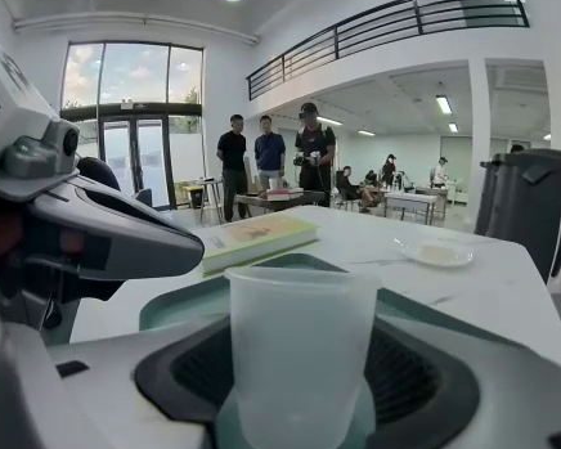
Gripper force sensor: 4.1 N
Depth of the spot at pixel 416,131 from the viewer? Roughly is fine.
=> Roughly 4.8 metres
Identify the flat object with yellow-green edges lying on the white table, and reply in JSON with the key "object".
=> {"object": "book"}
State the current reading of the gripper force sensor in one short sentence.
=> The gripper force sensor reads 4.1 N.
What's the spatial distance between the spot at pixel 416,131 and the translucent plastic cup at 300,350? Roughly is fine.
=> Roughly 7.0 metres
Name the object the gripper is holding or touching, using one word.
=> Cup
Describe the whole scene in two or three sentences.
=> A gripper is at a white table in a bright, high-ceilinged room, with a tray, a book and a clear dish on the tabletop. Several people stand or sit around other tables in the background. Tall windows and glass doors are on the left, and a balcony with a dark railing runs above on the right.
